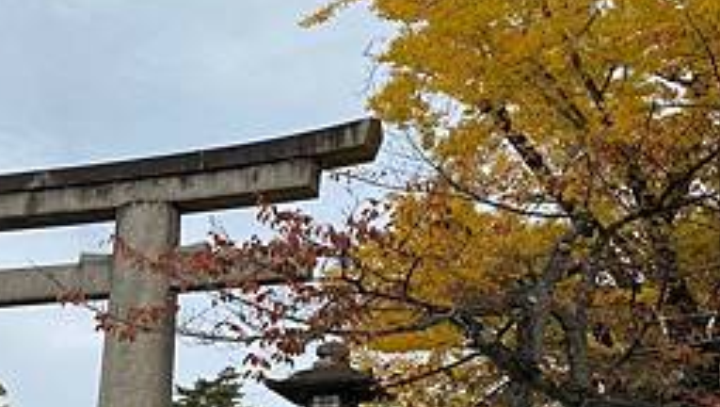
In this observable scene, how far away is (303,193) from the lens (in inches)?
440

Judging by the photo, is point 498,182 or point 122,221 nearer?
point 498,182

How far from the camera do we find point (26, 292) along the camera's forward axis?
11.9 metres

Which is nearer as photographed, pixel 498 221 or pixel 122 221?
pixel 498 221

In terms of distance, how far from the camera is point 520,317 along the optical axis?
24.1 feet

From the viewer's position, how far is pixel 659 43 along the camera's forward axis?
344 inches

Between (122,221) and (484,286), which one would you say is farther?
(122,221)

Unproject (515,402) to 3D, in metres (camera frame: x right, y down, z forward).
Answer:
(1.35, 1.73, 8.91)

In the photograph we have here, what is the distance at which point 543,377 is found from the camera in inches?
282

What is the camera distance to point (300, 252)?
6.98m

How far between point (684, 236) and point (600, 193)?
5.55ft

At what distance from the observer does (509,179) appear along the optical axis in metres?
9.33

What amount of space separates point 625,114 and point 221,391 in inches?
879

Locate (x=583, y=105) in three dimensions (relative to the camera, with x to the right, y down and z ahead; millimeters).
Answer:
(1971, -854, 9229)

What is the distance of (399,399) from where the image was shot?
1046 centimetres

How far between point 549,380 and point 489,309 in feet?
2.15

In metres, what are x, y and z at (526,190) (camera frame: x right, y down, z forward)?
(1.48, -0.11, 9.25)

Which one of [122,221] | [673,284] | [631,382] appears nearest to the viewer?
[631,382]

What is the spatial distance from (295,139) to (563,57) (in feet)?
10.6

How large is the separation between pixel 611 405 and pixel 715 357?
2.78 metres

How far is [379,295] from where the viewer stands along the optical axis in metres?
6.53

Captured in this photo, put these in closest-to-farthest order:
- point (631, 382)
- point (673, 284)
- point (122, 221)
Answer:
point (631, 382) < point (673, 284) < point (122, 221)

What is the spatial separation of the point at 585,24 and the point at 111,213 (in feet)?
19.1
